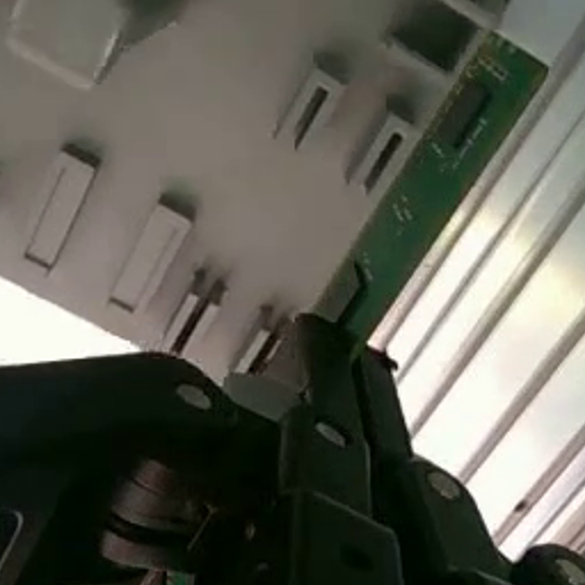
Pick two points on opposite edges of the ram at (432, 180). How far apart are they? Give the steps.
Real size ≈ 5.7 cm
Opposite edges: (340, 319), (520, 49)
Size in pixels = √((520 - 340)² + (319 - 49)²) = 324 px
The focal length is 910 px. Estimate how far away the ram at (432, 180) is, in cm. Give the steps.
Depth = focal length · real size / size in pixels = 910 · 5.7 / 324 = 16.0 cm
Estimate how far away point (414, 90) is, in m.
0.379
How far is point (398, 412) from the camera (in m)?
0.151
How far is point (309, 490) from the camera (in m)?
0.108
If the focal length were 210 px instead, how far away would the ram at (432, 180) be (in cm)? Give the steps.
Depth = focal length · real size / size in pixels = 210 · 5.7 / 324 = 3.7 cm
